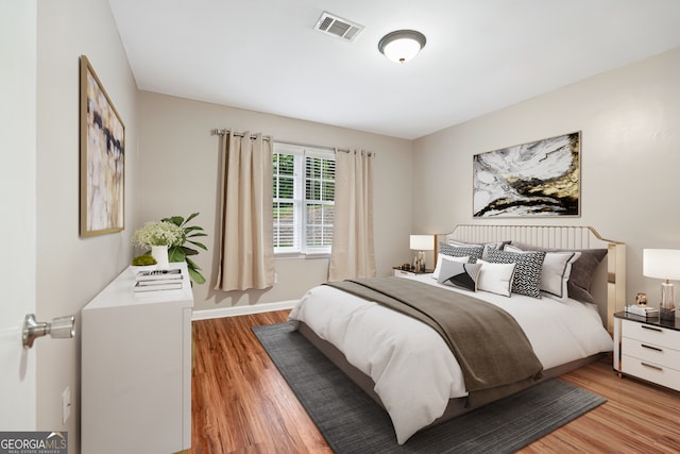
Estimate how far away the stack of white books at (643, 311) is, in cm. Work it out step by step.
Edges: (625, 307), (658, 314)
True size ≈ 26.8 cm
Apparent size = √((658 - 625)² + (314 - 307)²) = 34 px
Focal length ≈ 310 px
Depth = focal length · true size / apparent size = 310 · 26.8 / 34 = 244.4 cm
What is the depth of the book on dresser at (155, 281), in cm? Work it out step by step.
Edges: (135, 281), (183, 278)
True size ≈ 26.3 cm
Apparent size = √((183 - 135)² + (281 - 278)²) = 48 px
Depth = focal length · true size / apparent size = 310 · 26.3 / 48 = 169.9 cm
